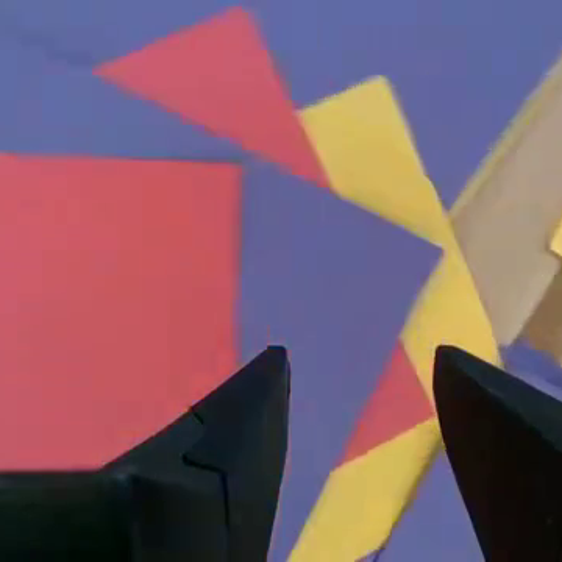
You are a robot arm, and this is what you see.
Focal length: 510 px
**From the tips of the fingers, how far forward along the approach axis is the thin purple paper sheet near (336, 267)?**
The thin purple paper sheet near (336, 267): 14.5 centimeters.

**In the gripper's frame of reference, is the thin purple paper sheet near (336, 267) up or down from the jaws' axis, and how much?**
The gripper should go 2.3 centimeters down.

